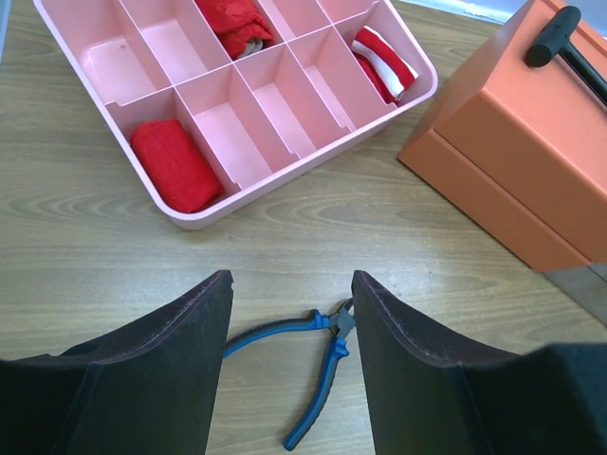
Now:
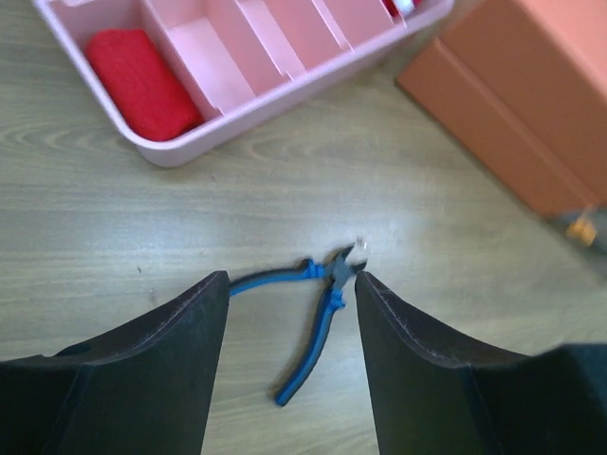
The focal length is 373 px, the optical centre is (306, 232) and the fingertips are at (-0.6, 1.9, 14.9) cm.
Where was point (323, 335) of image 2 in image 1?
[329, 381]
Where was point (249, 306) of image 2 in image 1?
[261, 354]
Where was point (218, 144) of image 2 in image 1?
[236, 209]
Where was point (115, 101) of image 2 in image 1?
[152, 180]
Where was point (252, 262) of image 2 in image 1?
[264, 313]
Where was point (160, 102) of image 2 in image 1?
[189, 178]
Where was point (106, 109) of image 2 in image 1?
[145, 186]
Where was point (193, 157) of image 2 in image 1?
[214, 221]
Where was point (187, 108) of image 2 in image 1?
[211, 182]
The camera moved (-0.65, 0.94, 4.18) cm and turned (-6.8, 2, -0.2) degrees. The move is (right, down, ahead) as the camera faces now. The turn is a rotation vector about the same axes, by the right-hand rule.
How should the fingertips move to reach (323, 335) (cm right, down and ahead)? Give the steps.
Same point in image 1: (329, 381)
Lens distortion: small
Corrected for the turn = (329, 381) rotated by (6.8, -2, 0.2) degrees = (315, 332)
Parallax in x = 315 - 323 = -8 px, too small to triangulate
Estimated depth: about 32.5 cm
Right of the camera = (x - centre x) * depth / focal length = (323 - 306) * 32.5 / 373 = 1.5 cm
Down from the camera = (y - centre y) * depth / focal length = (335 - 232) * 32.5 / 373 = 9.0 cm
From the fingertips = (right, down, depth) - fingertips = (1.5, 9.0, 32.5) - (-0.6, 1.9, 14.9) = (2.1, 7.1, 17.6) cm
Would closing now pinch that exact spot? no
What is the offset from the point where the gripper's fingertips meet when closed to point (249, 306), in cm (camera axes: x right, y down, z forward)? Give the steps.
Same point in image 1: (261, 354)
Lens distortion: small
Corrected for the turn = (261, 354) rotated by (6.8, -2, 0.2) degrees = (249, 307)
Parallax in y = 307 - 306 = 1 px, too small to triangulate
Estimated depth: about 32.4 cm
Right of the camera = (x - centre x) * depth / focal length = (249 - 306) * 32.4 / 373 = -5.0 cm
Down from the camera = (y - centre y) * depth / focal length = (306 - 232) * 32.4 / 373 = 6.4 cm
From the fingertips = (right, down, depth) - fingertips = (-5.0, 6.4, 32.4) - (-0.6, 1.9, 14.9) = (-4.4, 4.5, 17.5) cm
Would closing now pinch that exact spot? no
